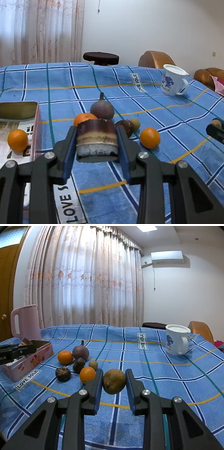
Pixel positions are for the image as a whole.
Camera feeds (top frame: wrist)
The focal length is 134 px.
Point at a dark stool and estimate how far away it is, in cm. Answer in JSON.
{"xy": [101, 57], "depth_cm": 203.2}
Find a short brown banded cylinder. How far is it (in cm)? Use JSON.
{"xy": [96, 138], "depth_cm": 9.4}
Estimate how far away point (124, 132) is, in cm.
10.4
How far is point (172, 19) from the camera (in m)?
1.977
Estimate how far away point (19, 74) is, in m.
0.382
